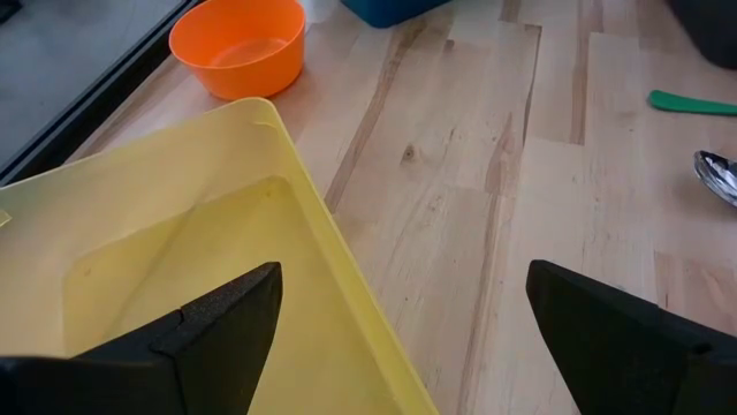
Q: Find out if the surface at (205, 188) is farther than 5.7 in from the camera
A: yes
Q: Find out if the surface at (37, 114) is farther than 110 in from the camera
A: no
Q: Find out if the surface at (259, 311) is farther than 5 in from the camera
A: no
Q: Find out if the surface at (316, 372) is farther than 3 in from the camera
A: yes
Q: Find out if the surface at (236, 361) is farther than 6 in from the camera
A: no
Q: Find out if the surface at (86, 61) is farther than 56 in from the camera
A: yes
